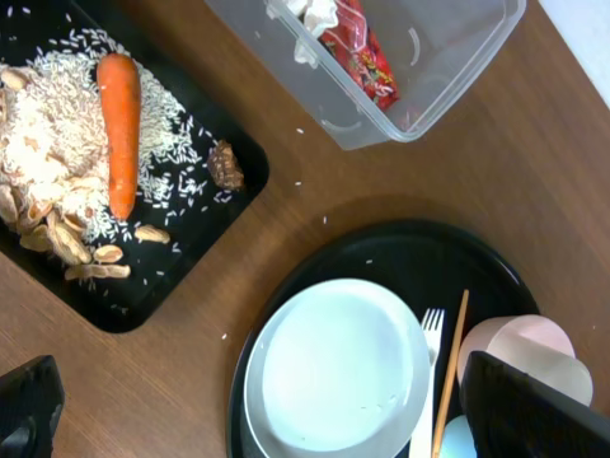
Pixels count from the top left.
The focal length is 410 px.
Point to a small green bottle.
Small green bottle not found.

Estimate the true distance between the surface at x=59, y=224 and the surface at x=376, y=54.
32.6 centimetres.

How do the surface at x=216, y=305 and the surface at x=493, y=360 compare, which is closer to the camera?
The surface at x=493, y=360.

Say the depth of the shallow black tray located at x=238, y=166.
34.5 centimetres.

